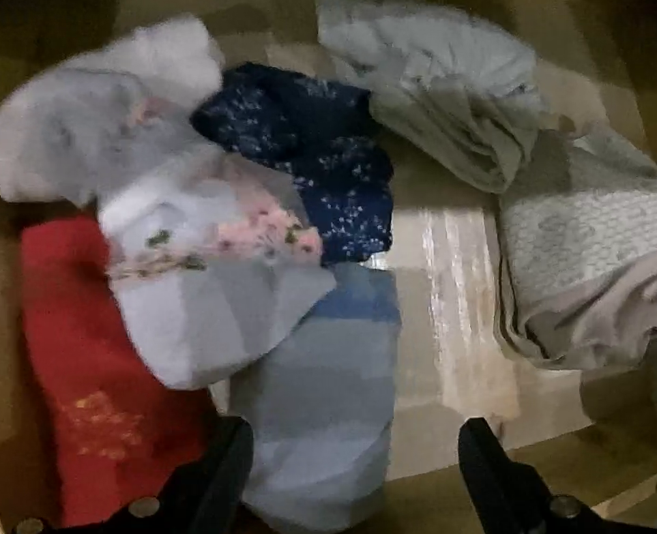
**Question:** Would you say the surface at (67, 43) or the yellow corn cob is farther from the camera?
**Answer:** no yellow corn cob in this image

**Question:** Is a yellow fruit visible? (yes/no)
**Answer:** no

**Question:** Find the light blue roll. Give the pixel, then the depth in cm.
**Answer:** (320, 386), 14.1 centimetres

